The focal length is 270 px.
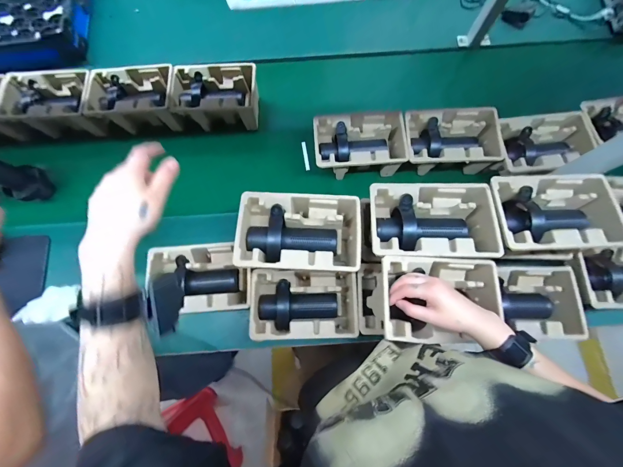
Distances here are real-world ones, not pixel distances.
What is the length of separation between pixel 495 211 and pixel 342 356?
2.130ft

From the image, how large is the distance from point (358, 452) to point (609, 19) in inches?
53.26

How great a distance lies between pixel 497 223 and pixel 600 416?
0.342 metres

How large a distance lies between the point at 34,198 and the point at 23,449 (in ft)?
2.369

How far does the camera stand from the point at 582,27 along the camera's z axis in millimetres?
894

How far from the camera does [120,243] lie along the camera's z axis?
0.282 m

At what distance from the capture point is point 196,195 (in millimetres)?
943

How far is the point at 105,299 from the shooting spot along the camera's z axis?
268 mm

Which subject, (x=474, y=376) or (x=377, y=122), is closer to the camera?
(x=474, y=376)

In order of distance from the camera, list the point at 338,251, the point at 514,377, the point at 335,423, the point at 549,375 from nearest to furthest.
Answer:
the point at 514,377 → the point at 335,423 → the point at 549,375 → the point at 338,251

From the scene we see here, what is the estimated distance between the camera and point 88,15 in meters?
0.883

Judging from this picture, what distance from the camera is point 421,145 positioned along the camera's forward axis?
2.180 ft

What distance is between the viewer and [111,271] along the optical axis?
0.272 m

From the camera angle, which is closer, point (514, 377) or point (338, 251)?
point (514, 377)

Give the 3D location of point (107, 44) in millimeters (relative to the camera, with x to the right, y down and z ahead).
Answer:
(-723, -670, 956)

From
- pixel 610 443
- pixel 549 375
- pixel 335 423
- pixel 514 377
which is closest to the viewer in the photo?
pixel 610 443

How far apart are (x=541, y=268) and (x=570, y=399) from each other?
47.4 cm

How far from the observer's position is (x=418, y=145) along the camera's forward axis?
26.22 inches

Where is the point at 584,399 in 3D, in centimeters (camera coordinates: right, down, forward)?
(22.0, 13.4, 21.8)

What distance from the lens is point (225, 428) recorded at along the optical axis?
4.126 ft

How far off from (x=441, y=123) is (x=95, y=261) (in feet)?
2.453

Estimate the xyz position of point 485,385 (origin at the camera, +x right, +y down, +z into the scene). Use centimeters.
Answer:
(16.3, 14.2, 25.2)

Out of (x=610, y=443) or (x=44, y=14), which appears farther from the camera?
(x=44, y=14)
